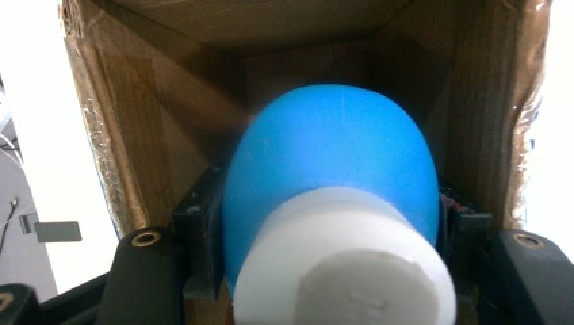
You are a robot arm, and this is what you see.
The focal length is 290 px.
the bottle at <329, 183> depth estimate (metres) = 0.069
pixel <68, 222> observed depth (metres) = 0.283
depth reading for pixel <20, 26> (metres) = 0.238
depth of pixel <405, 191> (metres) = 0.073
